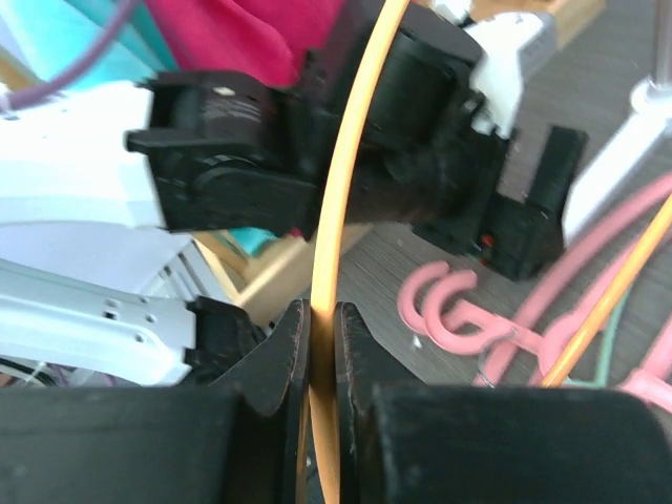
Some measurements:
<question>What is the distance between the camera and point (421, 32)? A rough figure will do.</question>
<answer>8 in.</answer>
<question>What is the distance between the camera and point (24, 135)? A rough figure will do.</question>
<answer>8 in.</answer>
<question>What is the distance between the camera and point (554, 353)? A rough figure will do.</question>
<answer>14 in.</answer>
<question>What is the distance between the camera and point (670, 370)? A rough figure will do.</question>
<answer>13 in.</answer>
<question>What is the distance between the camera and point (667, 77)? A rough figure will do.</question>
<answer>16 in.</answer>
